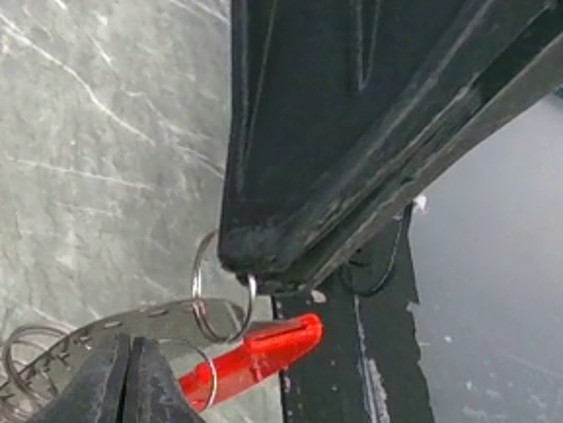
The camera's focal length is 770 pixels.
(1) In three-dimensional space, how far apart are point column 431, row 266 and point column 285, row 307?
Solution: 14.8 centimetres
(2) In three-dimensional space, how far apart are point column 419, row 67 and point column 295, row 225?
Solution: 3.2 centimetres
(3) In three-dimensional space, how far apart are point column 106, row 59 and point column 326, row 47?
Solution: 36.0 centimetres
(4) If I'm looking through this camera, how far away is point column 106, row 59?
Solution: 47.3 centimetres
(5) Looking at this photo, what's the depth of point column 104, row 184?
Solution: 42.4 centimetres
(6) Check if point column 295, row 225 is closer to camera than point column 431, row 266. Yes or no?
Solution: yes
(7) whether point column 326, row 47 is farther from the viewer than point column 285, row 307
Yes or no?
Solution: no
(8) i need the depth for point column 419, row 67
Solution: 13.0 centimetres
